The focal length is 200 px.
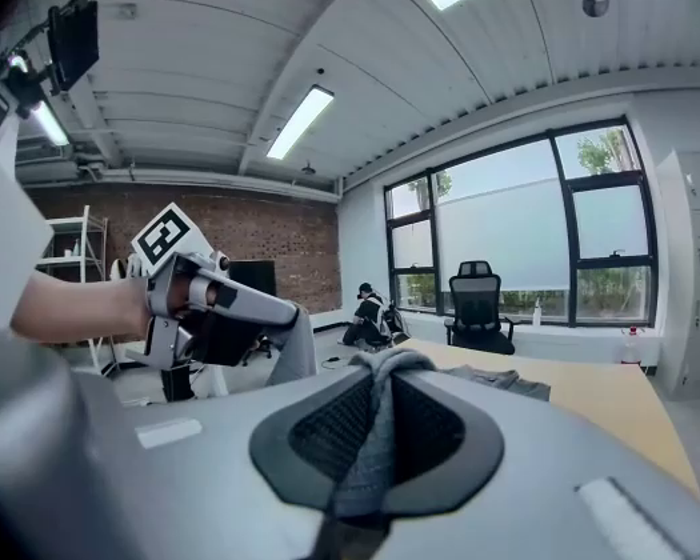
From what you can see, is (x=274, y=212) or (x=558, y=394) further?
(x=274, y=212)

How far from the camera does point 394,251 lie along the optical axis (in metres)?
3.255

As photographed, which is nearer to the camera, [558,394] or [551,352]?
[558,394]

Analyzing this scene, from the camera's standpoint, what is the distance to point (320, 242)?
12.457 feet

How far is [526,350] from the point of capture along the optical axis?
1.523 metres

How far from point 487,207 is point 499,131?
2.968 ft

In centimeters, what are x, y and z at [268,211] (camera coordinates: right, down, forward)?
(-138.4, -112.4, 321.9)

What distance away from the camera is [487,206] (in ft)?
6.494

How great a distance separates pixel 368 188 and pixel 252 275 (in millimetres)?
2556

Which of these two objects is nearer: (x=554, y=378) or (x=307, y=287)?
(x=554, y=378)

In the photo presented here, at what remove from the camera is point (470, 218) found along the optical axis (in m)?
2.183

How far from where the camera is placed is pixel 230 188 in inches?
111.58

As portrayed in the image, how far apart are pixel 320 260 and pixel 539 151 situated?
3.721 meters

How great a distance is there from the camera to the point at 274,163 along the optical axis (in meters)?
2.830

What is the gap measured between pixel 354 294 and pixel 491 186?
2841mm

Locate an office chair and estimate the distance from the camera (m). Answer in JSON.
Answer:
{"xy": [475, 306], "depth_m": 1.683}

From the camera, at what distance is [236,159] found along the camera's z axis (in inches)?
101.64

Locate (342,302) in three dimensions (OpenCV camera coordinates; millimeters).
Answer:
(-166, 445, 4090)
